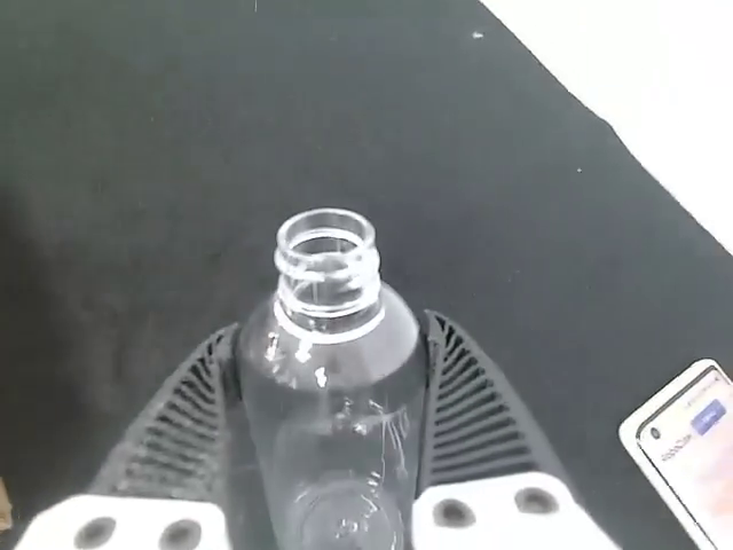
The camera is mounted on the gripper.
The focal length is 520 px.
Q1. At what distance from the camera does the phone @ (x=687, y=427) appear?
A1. 24.2 centimeters

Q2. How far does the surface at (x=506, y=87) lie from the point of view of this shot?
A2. 32.7 centimeters

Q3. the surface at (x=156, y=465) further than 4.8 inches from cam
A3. no

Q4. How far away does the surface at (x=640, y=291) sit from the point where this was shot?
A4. 27.5 centimeters

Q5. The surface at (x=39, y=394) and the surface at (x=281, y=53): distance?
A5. 21.0 centimeters

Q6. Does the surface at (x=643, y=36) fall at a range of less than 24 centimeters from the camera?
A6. no

